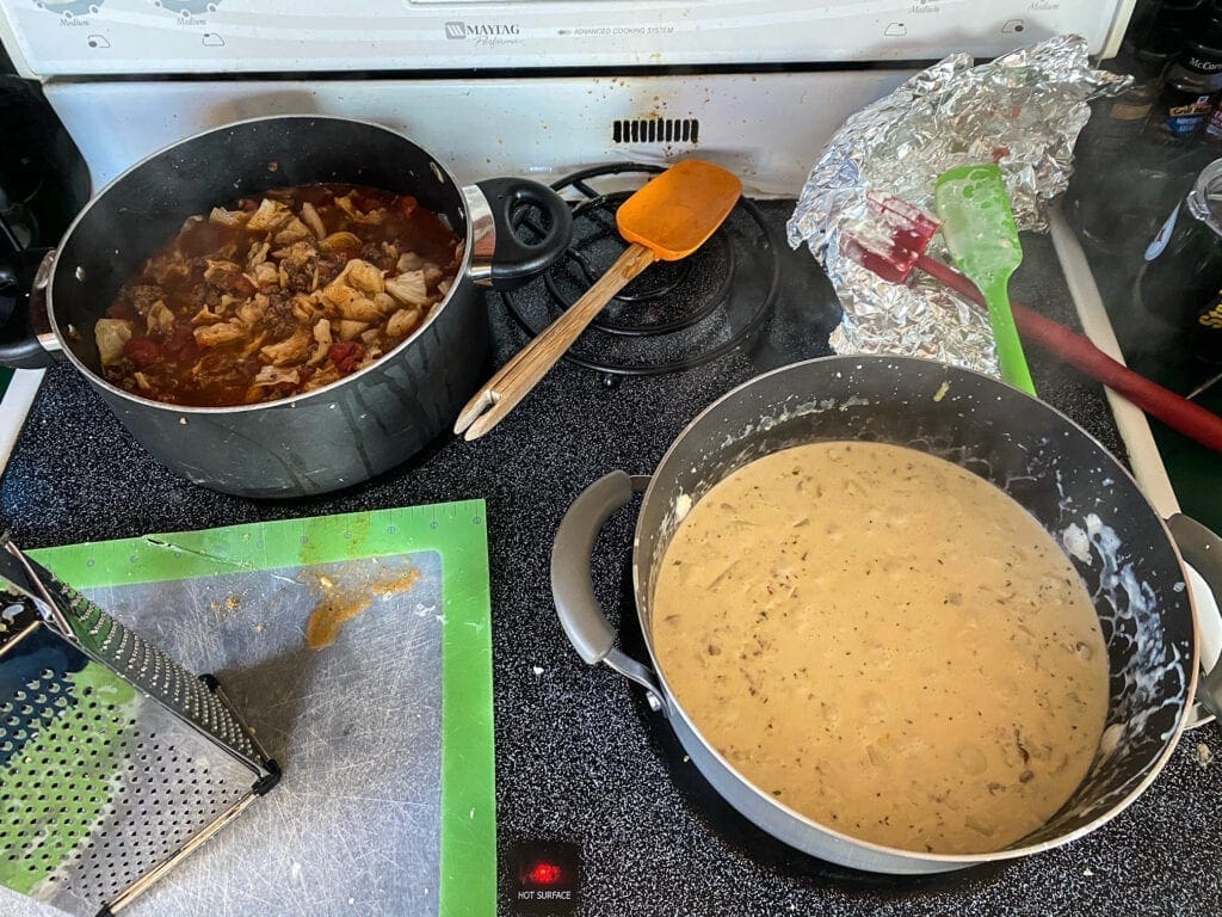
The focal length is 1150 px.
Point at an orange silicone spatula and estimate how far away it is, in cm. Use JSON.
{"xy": [650, 240], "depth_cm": 81.9}
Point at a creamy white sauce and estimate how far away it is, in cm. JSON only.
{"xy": [882, 645], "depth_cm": 68.5}
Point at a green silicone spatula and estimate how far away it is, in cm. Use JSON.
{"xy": [985, 252], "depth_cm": 77.6}
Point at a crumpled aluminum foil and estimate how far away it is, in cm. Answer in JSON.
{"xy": [911, 162], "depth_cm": 82.9}
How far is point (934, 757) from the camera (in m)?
0.650
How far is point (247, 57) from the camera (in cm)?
77.5
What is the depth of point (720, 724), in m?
0.653
